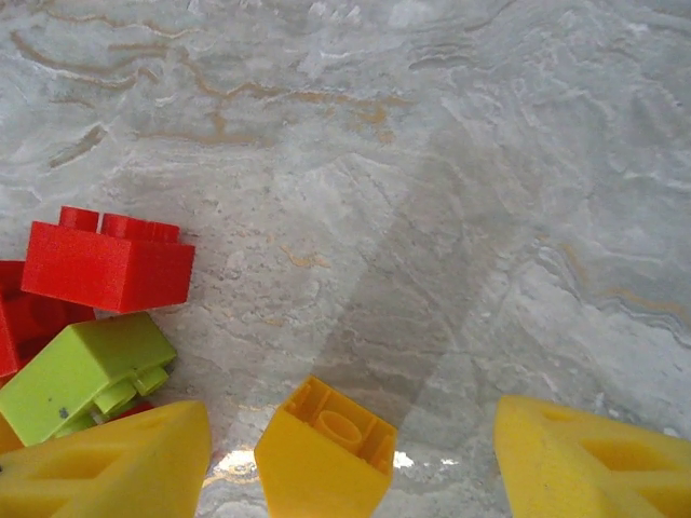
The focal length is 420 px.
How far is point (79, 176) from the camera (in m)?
0.14
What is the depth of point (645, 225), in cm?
11.6
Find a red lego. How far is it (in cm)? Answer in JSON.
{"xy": [127, 267], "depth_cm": 10.7}
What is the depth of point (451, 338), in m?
0.12
